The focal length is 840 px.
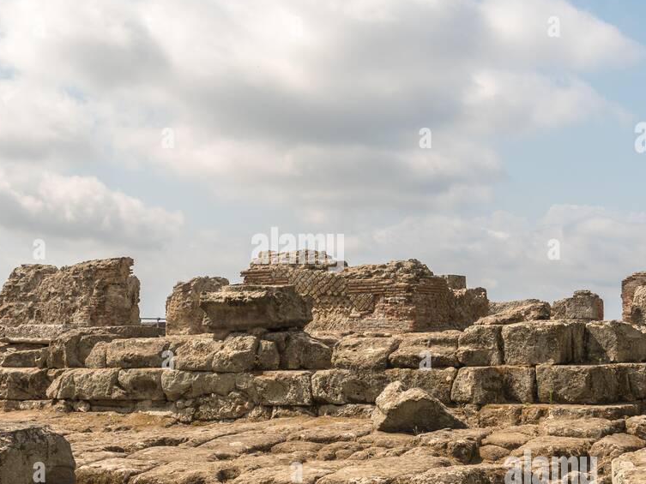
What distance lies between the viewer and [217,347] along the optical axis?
983 centimetres

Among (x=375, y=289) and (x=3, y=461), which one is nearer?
(x=3, y=461)

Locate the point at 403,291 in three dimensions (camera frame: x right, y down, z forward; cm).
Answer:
(164, 103, 1714)

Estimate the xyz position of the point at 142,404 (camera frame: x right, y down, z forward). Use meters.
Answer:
(-2.20, 2.00, 10.08)

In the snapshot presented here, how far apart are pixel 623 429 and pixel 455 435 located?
1.62 metres

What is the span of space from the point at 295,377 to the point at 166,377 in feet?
5.38

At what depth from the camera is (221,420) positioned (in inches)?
375

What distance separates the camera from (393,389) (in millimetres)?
8196

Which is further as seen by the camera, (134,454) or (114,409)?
(114,409)

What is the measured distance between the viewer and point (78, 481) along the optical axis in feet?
23.8

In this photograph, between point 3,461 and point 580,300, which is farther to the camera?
point 580,300

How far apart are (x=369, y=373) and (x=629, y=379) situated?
2714 millimetres

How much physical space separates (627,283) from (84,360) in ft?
63.1

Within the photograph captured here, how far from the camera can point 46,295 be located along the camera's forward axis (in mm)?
17049

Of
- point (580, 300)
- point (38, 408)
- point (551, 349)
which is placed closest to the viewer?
point (551, 349)

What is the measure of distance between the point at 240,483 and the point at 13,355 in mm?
5902

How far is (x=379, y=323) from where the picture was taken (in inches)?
678

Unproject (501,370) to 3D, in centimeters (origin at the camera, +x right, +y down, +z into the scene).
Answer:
(190, 138, 893)

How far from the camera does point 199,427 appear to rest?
30.3ft

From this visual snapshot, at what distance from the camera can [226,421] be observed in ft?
31.0

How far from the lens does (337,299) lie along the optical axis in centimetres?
1819

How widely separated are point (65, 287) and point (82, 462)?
387 inches

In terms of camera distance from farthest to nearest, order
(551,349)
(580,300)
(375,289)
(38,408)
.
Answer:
(580,300) → (375,289) → (38,408) → (551,349)
